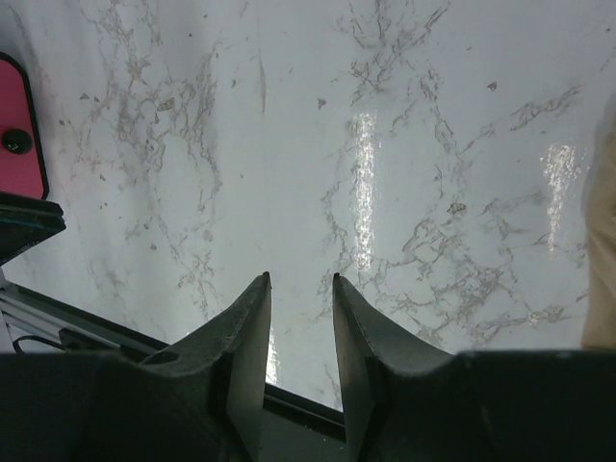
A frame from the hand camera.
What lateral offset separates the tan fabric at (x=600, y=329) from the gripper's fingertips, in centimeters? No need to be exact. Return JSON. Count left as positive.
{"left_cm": -19}
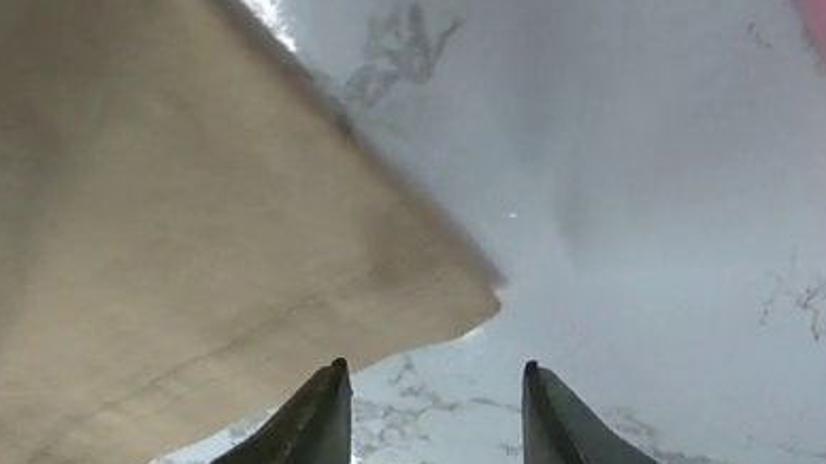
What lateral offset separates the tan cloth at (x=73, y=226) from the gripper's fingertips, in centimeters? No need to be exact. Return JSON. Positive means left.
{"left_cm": 7}
